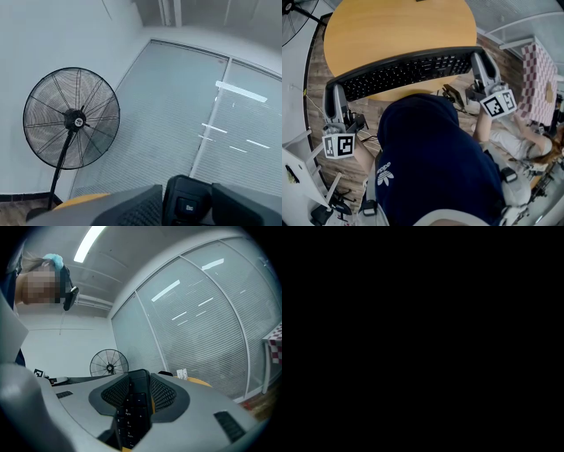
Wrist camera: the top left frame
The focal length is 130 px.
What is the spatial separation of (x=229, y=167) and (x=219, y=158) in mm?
116

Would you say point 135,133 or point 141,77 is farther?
point 141,77

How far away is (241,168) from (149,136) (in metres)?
0.841

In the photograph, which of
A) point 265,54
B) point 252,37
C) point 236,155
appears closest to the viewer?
point 236,155

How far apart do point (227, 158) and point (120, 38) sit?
1700mm

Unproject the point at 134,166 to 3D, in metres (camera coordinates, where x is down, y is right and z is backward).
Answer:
(0.449, -0.074, -1.059)

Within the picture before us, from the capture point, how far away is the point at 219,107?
39.07 inches

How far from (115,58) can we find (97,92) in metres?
0.632

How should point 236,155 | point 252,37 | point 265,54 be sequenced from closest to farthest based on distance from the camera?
point 236,155
point 265,54
point 252,37

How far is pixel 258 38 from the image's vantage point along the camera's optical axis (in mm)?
1123

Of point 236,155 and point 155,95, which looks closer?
point 236,155

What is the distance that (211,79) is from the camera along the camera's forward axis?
3.700 ft

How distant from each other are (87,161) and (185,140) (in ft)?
2.718

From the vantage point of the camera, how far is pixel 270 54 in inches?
38.56

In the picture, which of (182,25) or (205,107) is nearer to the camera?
(205,107)

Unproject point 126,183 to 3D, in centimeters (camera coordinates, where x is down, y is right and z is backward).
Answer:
(59.3, -15.8, -102.5)

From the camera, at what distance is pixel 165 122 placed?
3.654ft

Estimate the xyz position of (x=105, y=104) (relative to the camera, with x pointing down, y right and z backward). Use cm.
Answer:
(-7.3, -29.6, -109.1)

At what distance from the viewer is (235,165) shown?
2.494 ft

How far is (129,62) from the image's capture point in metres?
1.535

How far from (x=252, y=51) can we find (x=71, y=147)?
214.9cm

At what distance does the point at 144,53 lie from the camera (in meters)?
1.558

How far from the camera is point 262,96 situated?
0.869 metres
